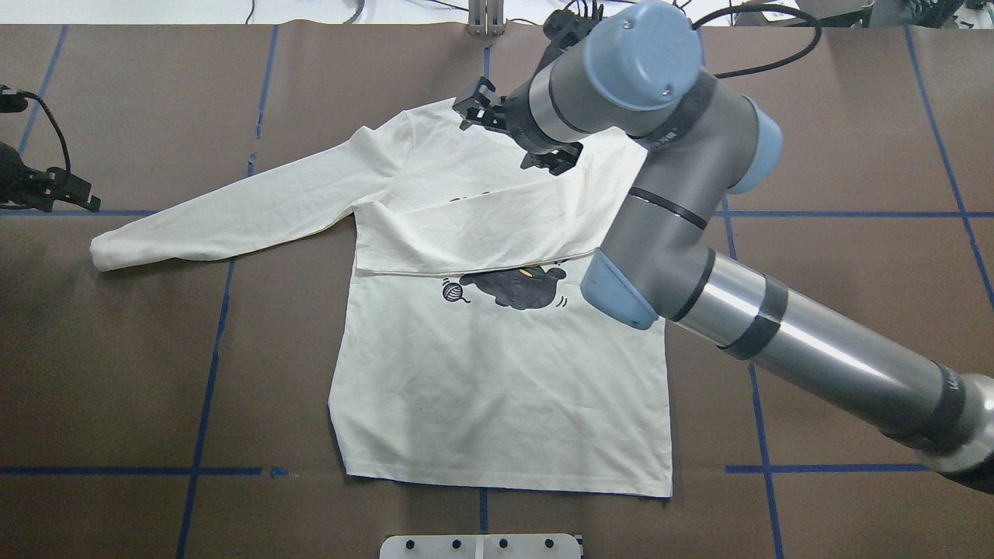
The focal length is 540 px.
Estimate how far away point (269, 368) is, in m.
0.80
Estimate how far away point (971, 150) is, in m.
0.95
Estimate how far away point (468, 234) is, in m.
0.89
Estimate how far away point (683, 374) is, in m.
0.81
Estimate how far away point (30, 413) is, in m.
0.77
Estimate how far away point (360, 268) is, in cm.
85.7
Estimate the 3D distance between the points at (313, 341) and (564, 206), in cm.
45.2
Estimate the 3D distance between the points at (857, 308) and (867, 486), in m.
0.27
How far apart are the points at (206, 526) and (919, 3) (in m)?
1.63
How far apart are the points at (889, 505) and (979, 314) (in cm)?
35.0
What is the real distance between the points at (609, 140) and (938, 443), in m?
0.64
